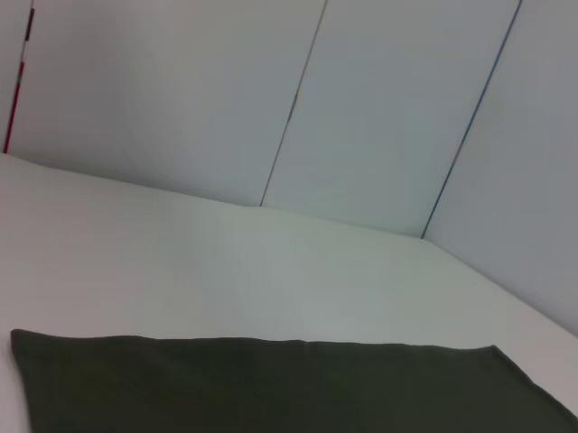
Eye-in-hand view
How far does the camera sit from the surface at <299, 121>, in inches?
36.3

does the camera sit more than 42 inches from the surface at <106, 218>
no

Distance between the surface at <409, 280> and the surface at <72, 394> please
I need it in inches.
22.9

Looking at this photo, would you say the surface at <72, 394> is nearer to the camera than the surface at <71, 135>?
yes

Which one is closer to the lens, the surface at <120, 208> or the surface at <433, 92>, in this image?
surface at <120, 208>

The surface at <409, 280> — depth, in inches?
32.9

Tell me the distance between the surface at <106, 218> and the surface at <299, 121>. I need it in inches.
15.3

